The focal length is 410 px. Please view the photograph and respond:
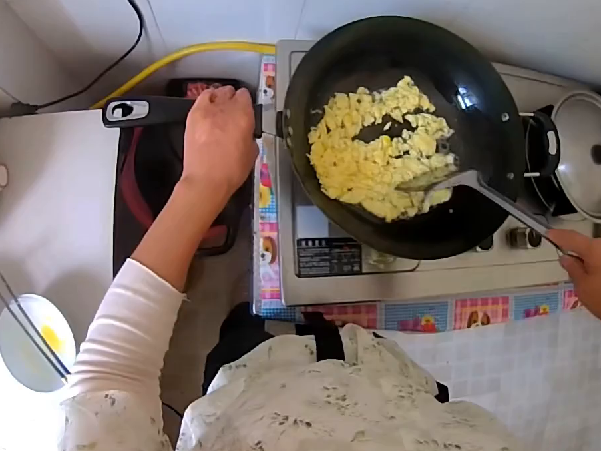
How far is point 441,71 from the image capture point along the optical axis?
0.505m

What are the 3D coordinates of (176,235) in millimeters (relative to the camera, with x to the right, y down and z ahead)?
(-115, 8, 369)

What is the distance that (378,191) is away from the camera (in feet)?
1.781

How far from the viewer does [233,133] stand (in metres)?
0.391

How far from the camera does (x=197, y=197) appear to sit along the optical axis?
378 millimetres

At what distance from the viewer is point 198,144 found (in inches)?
15.30

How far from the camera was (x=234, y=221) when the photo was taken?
2.951ft

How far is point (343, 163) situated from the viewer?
1.767 feet

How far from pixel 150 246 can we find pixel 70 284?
338mm

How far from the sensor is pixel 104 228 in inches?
23.44

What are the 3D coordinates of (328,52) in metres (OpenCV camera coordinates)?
(0.031, -0.208, 0.466)

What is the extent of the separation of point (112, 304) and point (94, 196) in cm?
32.1

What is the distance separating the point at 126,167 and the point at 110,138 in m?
0.342

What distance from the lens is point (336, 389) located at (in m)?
0.291

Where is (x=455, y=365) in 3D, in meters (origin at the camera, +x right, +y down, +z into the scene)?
(0.581, 0.528, 1.413)
